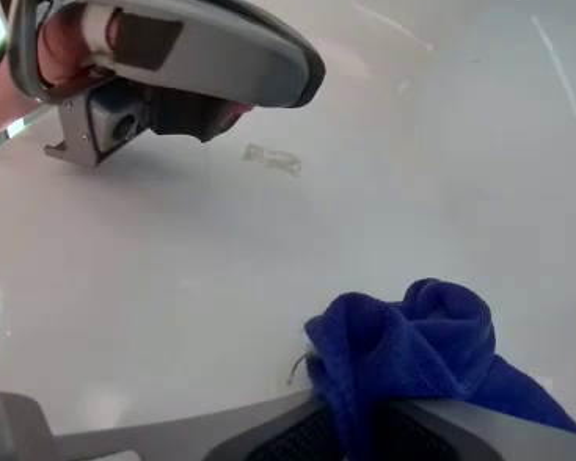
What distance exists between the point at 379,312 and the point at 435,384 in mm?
40

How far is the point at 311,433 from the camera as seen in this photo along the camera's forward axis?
0.067 meters

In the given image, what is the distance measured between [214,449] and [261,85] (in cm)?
12.3

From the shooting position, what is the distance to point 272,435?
0.192 feet

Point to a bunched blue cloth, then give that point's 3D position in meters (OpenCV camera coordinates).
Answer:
(410, 345), at (0.048, 0.047, 0.080)

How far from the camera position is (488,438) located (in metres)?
0.034

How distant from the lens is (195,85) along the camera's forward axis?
0.092m

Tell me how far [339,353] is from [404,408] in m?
0.035

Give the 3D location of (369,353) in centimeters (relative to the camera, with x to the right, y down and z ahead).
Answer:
(3.3, 5.3, 8.8)

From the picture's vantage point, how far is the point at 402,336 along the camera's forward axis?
3.28 inches

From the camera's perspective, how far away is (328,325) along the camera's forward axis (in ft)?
0.323

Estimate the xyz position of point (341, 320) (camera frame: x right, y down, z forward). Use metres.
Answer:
(0.022, 0.040, 0.099)

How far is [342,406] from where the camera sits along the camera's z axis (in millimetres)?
78

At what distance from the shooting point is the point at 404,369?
0.077 metres
